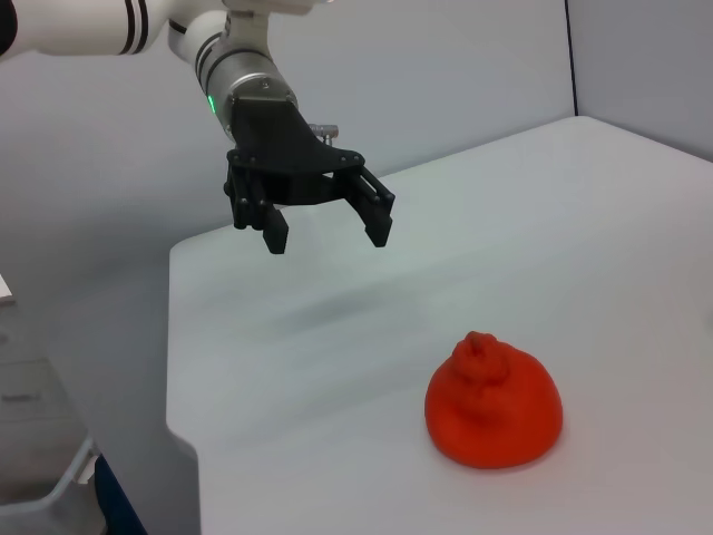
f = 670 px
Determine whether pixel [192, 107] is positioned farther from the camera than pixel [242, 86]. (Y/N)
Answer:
Y.
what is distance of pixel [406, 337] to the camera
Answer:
572mm.
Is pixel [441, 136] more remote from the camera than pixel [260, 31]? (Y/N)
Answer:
Y.
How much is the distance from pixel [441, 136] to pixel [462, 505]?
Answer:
607mm.
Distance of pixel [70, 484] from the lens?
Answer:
1483mm.
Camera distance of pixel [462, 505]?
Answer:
404mm.
